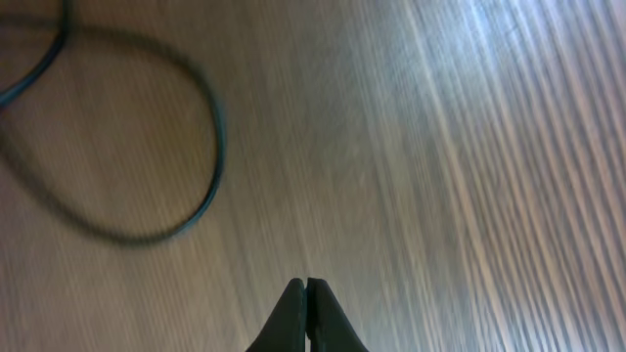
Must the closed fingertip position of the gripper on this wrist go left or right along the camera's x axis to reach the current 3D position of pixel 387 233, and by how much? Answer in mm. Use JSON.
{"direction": "right", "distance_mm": 39}

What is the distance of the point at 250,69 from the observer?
0.533ft

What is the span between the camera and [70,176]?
15.9 cm

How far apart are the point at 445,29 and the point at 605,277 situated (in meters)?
0.15

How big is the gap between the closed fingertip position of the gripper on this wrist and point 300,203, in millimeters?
68

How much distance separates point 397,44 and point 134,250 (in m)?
0.17

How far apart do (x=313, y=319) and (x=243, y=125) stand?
113 millimetres

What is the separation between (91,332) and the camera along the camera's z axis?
0.508ft

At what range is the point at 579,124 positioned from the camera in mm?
163

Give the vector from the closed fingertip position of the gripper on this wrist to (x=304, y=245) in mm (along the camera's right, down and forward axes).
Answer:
(-2, 0, 63)

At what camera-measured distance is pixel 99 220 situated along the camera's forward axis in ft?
0.52

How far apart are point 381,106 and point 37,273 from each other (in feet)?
0.63

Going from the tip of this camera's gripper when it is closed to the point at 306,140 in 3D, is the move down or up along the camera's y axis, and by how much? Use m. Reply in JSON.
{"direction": "up", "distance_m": 0.052}

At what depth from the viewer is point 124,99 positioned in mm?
161

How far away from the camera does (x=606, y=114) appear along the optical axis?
164mm

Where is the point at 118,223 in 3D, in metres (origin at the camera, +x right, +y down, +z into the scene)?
(-0.096, 0.024, 0.158)

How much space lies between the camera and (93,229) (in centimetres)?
15.7

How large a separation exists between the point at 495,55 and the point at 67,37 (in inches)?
8.73

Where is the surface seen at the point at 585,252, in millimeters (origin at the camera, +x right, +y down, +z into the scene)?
(140, 40, 160)

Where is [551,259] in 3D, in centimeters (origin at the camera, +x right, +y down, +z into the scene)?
(12.2, 4.3, 15.9)

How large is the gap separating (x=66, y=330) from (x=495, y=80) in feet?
0.82

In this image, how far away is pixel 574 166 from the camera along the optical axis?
16.2cm
